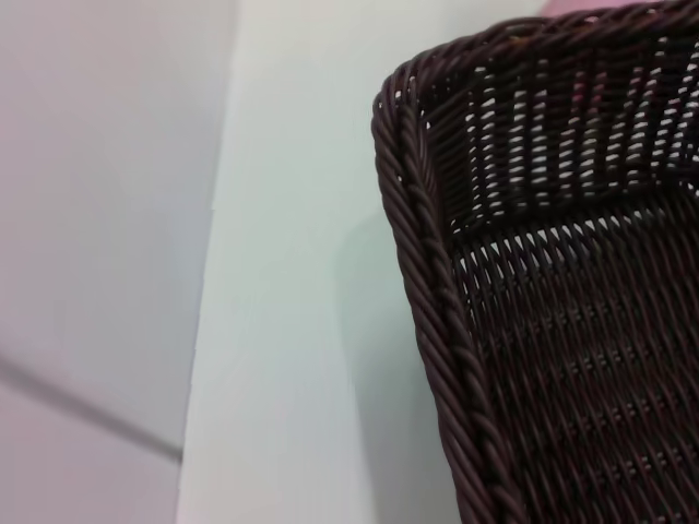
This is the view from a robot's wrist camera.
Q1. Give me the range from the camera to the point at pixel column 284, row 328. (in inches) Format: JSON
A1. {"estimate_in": 15.5}

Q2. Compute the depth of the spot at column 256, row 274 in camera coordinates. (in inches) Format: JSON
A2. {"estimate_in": 16.2}

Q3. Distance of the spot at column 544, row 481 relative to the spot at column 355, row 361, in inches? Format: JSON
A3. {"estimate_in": 4.6}

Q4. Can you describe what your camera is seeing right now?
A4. I see part of a dark brown, woven container with a thick braided rim, filling the right side of the view. It stands against a plain white surface, with a pale greyish-lilac area on the left crossed by a dark line. A bit of pink shows at the top right.

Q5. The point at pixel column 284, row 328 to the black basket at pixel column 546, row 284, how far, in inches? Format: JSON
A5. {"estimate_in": 5.9}

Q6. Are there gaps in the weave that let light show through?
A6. Yes, light shows through them.

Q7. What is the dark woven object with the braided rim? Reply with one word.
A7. Basket

